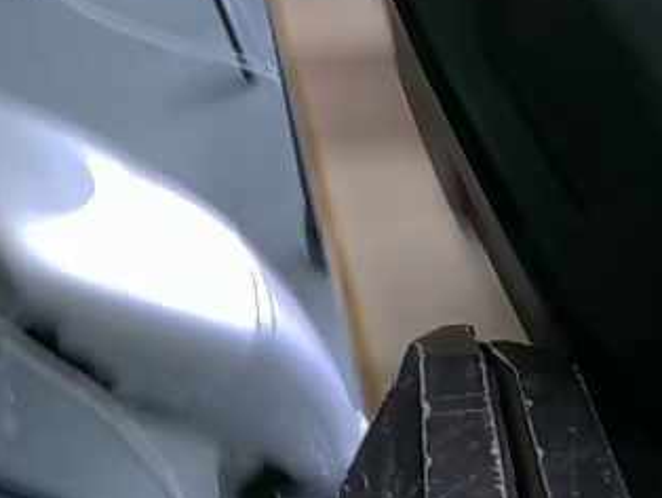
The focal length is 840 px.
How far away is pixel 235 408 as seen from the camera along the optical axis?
0.423 metres

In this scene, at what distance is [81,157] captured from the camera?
373mm

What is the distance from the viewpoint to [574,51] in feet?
0.312

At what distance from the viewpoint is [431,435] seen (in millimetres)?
68

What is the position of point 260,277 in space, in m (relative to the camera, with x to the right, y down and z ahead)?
(-0.033, 0.014, 0.418)

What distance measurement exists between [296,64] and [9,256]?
19.2cm

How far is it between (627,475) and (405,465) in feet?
0.059

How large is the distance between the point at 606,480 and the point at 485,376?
0.066 feet

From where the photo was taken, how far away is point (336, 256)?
143 mm

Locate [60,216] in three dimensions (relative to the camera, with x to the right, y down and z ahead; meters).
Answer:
(-0.107, -0.012, 0.350)

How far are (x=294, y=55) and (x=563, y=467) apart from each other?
13.3 centimetres

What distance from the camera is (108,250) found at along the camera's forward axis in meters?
0.358

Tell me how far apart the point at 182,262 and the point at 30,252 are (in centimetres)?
7.0

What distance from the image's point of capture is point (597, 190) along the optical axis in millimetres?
93

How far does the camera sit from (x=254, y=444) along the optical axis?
464 mm

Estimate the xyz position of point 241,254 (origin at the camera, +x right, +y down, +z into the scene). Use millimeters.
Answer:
(-42, 3, 416)

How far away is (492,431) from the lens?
0.068m
